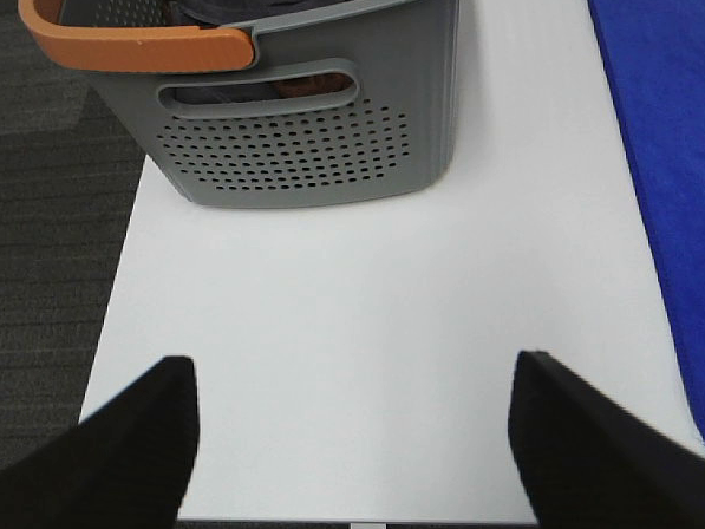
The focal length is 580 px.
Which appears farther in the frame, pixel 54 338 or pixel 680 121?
pixel 54 338

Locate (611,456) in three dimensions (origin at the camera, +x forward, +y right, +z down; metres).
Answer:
(0.082, 0.036, 0.026)

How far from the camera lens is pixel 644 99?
469 millimetres

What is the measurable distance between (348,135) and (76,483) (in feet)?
1.07

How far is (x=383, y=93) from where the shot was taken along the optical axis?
0.35 m

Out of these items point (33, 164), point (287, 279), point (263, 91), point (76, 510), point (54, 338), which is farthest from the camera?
point (33, 164)

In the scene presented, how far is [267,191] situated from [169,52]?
5.93 inches

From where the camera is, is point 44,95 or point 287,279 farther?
point 44,95

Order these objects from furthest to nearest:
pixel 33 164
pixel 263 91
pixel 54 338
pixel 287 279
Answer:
1. pixel 33 164
2. pixel 54 338
3. pixel 287 279
4. pixel 263 91

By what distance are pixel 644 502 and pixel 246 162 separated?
0.36m

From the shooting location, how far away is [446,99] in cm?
37.9

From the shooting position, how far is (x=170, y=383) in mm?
104

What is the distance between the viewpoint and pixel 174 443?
107 mm

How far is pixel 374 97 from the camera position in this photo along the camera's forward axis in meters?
0.35

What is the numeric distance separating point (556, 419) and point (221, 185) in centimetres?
37.8

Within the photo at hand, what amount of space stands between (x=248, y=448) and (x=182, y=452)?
0.947ft

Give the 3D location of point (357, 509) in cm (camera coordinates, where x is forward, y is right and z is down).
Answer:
(35.8, 0.3, 14.7)

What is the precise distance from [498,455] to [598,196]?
20.4 cm

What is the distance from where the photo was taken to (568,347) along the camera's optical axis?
1.264 ft

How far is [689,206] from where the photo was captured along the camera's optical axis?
0.42 m

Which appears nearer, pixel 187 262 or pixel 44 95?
pixel 187 262

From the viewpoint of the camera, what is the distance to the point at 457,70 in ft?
1.68

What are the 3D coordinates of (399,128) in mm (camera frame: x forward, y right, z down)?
(380, 31, -90)
